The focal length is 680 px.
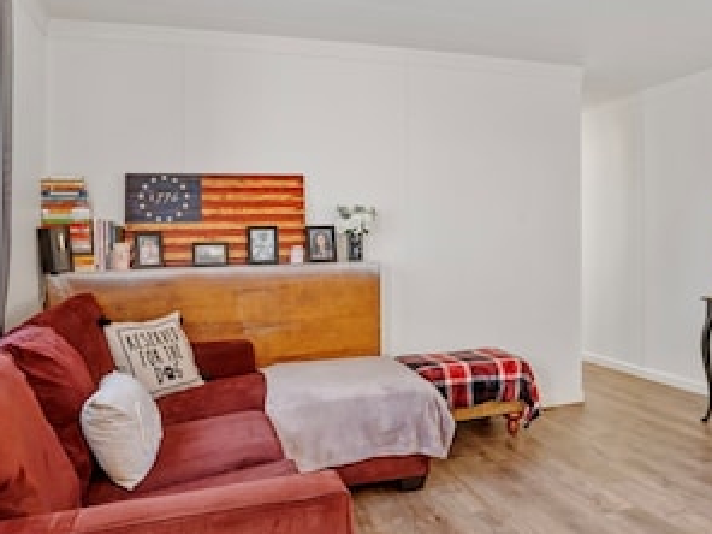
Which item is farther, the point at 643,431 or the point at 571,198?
the point at 571,198

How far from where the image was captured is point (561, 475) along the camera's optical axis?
3.47 meters

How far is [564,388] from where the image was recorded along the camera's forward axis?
16.1ft

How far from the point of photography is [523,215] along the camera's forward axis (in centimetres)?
486

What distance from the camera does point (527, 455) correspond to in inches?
150

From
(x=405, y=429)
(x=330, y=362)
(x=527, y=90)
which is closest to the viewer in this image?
(x=405, y=429)

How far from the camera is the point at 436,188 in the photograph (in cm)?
472

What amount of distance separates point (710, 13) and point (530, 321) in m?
2.43

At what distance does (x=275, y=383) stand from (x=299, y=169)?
5.08 ft

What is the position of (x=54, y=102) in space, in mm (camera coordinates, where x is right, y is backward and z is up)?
(-1647, -4357, 952)

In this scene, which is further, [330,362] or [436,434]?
[330,362]

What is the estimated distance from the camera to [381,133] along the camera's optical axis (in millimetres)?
4639

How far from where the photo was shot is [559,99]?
4.86m

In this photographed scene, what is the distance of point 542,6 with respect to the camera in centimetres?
351

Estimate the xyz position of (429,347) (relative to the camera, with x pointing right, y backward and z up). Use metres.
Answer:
(0.53, -4.72, -0.55)

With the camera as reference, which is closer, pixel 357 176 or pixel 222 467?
pixel 222 467

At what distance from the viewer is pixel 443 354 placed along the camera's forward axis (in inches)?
172

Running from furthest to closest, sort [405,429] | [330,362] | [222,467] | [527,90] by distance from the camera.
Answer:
[527,90] → [330,362] → [405,429] → [222,467]

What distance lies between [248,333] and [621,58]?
10.1 feet

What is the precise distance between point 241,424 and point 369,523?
71cm

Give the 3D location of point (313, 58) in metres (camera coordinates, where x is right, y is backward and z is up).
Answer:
(-0.23, -4.54, 1.35)

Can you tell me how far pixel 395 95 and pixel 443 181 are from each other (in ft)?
2.20

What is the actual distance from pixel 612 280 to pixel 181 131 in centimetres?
383
